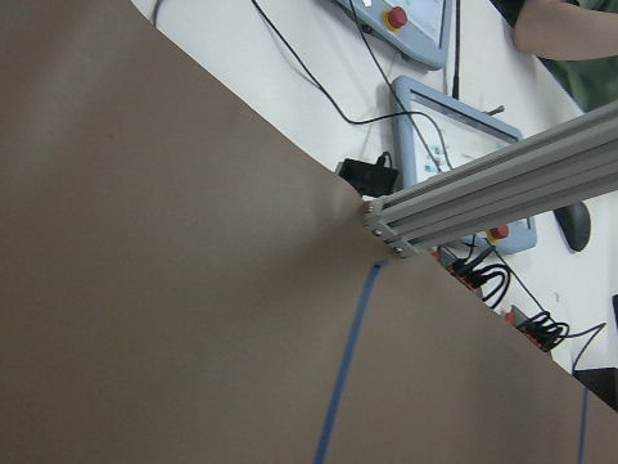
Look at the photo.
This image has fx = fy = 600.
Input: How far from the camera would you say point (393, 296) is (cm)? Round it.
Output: Approx. 59 centimeters
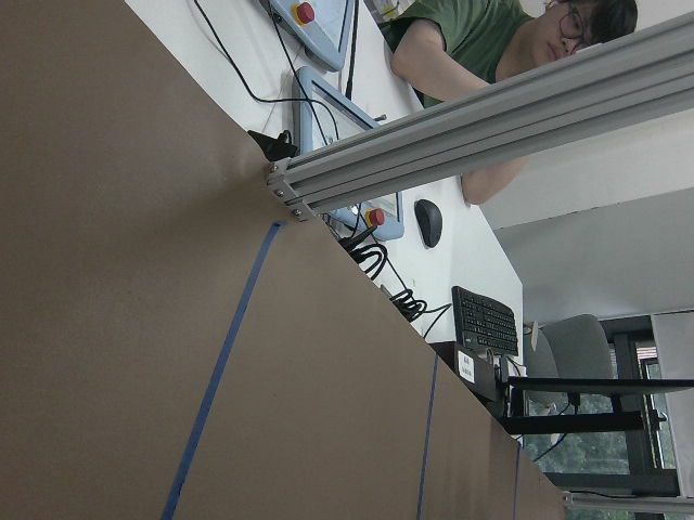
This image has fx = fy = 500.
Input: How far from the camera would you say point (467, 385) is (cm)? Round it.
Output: Approx. 99 centimeters
